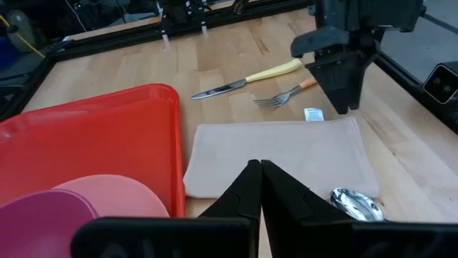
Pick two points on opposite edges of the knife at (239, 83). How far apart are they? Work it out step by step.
True span ≈ 20.8 cm
Edge pixels: (197, 99), (301, 62)
Span in the image = √((301 - 197)² + (99 - 62)²) = 110 px
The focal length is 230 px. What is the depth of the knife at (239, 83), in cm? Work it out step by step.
Distance from the camera = focal length · true span / span in the image = 230 · 20.8 / 110 = 43.5 cm
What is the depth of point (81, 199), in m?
0.219
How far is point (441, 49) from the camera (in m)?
1.694
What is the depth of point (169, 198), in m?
0.292
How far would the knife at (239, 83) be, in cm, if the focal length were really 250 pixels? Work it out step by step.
Distance from the camera = focal length · true span / span in the image = 250 · 20.8 / 110 = 47.3 cm
